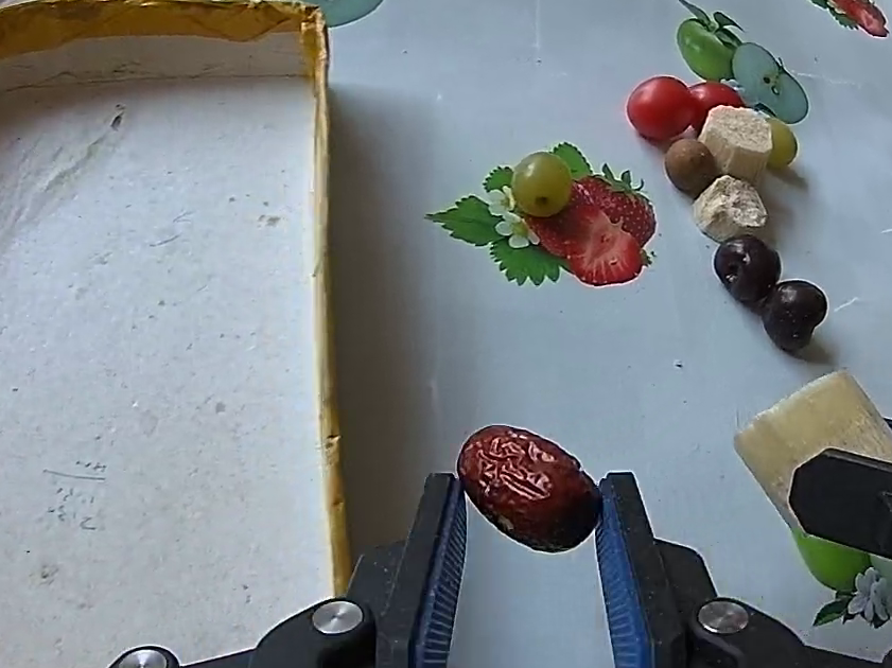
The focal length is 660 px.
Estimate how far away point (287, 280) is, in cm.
21.0
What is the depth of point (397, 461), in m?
0.192
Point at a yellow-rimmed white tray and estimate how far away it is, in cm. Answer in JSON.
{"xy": [44, 440], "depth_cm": 15.9}
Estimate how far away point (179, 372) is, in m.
0.183
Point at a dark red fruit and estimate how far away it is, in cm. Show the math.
Position in the image: (521, 482)
Edges: (497, 527), (558, 446)
Apparent span = √((558 − 497)² + (527 − 446)²) = 101 px
Physical span ≈ 1.8 cm
Distance = focal length × physical span / apparent span = 660 × 1.8 / 101 = 11.8 cm
